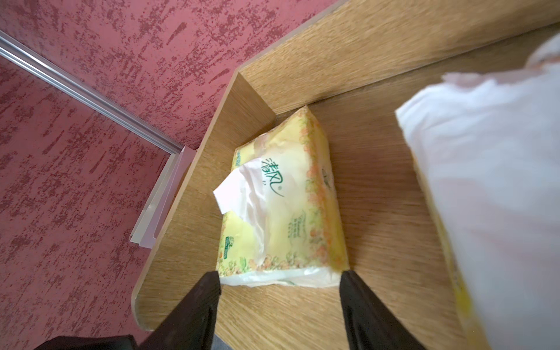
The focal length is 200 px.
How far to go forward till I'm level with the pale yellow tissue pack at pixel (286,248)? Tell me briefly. Around 0.031 m forward.
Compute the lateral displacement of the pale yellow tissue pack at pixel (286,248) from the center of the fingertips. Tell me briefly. Something like 0.006 m right.
